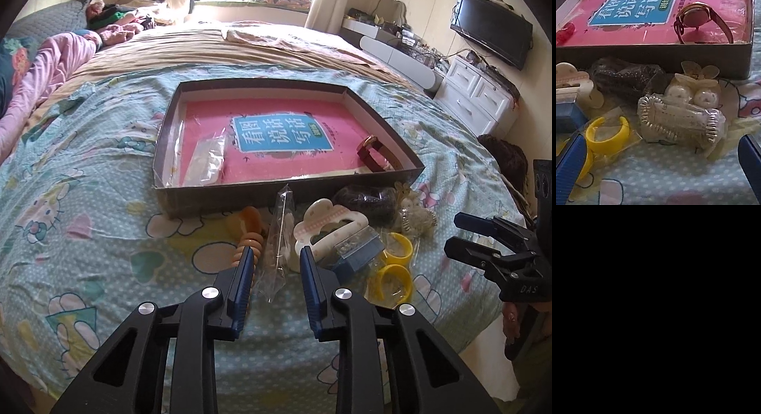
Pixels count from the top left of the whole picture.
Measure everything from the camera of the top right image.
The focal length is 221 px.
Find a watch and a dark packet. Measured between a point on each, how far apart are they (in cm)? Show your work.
Watch: pixel (700, 21), depth ≈ 22.9 cm
Dark packet: pixel (628, 75), depth ≈ 18.5 cm
Gap across the image ≈ 9.1 cm
Depth gap = 22.9 - 18.5 = 4.4 cm
Total distance = √(gap across the image² + depth gap²) = √(9.1² + 4.4²) = 10.1 cm
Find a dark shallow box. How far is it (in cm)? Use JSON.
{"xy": [628, 55], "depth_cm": 19.7}
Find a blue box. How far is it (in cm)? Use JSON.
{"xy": [558, 114], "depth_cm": 17.1}
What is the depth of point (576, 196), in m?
0.145
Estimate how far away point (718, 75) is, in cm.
19.0
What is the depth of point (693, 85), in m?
0.172
